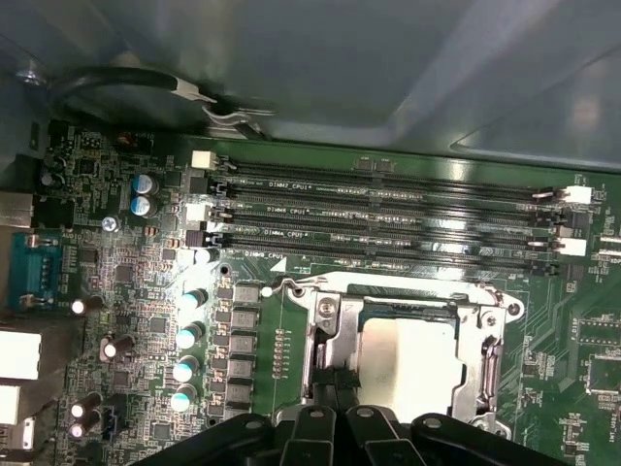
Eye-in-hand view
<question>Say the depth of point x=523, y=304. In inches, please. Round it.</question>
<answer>around 7 inches</answer>
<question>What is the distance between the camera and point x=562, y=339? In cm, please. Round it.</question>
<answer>around 17 centimeters</answer>
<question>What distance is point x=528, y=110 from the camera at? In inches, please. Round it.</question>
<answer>around 4 inches</answer>
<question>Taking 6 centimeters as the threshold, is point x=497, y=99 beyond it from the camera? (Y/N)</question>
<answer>Y</answer>
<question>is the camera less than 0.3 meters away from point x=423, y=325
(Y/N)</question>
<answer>Y</answer>
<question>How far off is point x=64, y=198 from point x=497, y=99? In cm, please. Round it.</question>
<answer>around 17 centimeters</answer>
